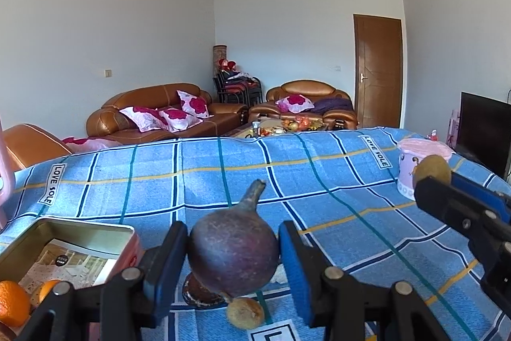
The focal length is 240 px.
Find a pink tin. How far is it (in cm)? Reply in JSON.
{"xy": [414, 150], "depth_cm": 30.0}
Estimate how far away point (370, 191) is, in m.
0.35
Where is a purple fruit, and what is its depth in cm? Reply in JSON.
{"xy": [233, 247], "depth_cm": 9.9}
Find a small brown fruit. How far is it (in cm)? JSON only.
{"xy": [244, 312], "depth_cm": 15.5}
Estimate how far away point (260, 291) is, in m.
0.20
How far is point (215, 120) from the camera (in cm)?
292.0
